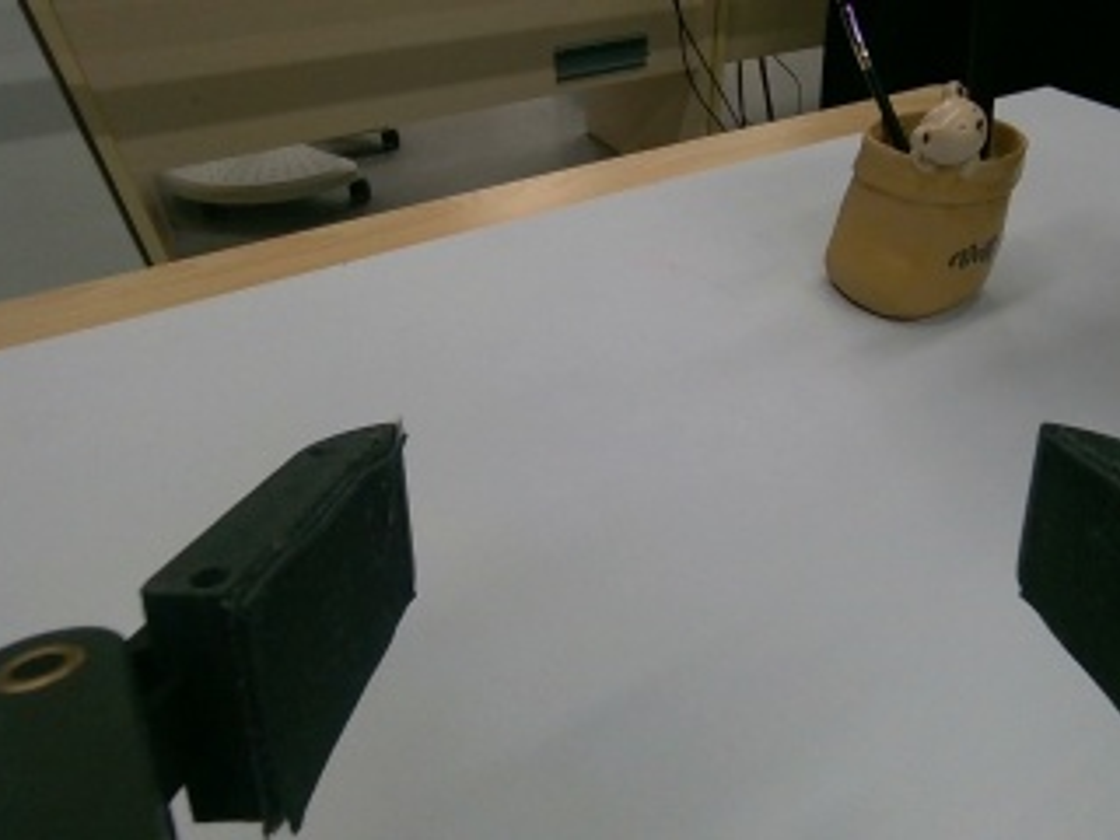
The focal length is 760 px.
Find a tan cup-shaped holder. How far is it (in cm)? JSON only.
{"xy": [918, 232], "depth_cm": 34.2}
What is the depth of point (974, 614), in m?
0.241
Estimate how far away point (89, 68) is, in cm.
113.0
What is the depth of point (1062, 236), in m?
0.441
